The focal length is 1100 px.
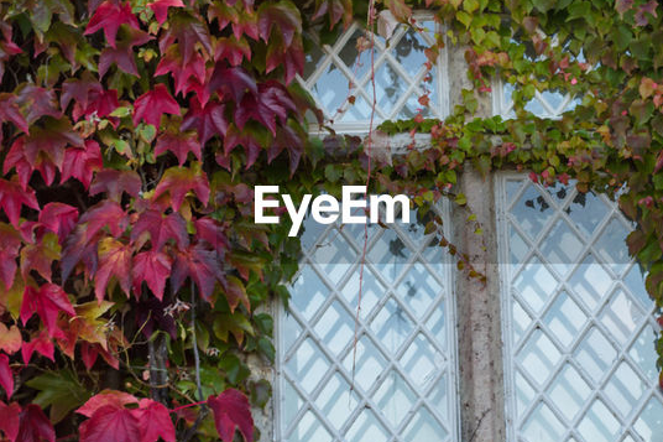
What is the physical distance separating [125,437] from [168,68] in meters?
0.91

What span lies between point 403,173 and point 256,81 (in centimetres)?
47

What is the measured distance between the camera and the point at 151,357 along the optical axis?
2.82 meters

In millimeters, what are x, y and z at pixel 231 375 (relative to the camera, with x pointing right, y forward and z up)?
(-252, 2896, -398)

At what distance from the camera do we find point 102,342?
2737 mm

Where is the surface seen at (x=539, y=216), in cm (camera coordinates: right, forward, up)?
(59, 307, 1)

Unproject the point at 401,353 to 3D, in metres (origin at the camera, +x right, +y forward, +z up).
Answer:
(0.19, 3.03, -0.36)

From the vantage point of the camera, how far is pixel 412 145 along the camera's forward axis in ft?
9.75

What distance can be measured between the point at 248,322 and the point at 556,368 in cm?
85

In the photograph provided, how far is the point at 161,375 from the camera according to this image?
9.29 ft

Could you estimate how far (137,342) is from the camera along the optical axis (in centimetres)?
285

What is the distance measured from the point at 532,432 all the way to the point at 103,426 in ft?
3.67

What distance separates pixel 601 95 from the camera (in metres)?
2.96

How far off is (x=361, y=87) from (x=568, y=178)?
0.64 meters

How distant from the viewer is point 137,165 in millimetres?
2849

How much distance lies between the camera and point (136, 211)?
2.79 metres

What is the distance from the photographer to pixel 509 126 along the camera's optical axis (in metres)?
2.93

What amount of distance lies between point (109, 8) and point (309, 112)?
23.1 inches
